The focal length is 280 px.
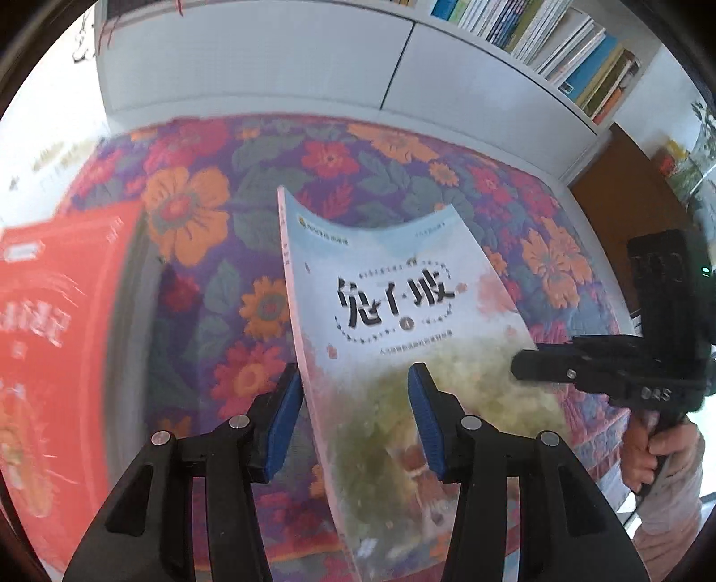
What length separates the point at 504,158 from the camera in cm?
40.4

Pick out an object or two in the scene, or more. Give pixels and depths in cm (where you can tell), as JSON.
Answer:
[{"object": "thin light-blue book", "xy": [394, 291], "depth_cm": 16.4}, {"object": "red book", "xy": [54, 336]}, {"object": "flowered quilt", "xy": [202, 202], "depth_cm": 19.0}, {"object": "brown wooden panel", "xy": [627, 188]}]

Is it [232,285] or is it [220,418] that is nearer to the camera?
[220,418]

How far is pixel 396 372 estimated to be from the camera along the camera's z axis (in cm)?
14.1

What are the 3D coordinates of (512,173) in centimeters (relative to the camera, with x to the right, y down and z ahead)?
(26.3, -20.8, 37.1)

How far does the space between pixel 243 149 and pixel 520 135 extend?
0.502 meters

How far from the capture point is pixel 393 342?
14.8 cm

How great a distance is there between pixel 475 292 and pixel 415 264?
1.90 inches

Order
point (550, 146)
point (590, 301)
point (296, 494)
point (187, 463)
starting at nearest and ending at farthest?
1. point (187, 463)
2. point (296, 494)
3. point (590, 301)
4. point (550, 146)

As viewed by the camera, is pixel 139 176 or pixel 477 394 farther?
pixel 139 176

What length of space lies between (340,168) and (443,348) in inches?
7.73

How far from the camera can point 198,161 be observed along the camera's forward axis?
0.210 meters

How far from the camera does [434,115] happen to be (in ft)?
1.259

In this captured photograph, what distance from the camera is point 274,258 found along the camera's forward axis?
186 millimetres

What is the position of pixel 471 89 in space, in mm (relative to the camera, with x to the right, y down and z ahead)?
(193, -346, 327)

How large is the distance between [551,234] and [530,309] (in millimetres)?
172

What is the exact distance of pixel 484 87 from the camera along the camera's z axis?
0.319 metres

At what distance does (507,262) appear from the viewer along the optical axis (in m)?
0.254
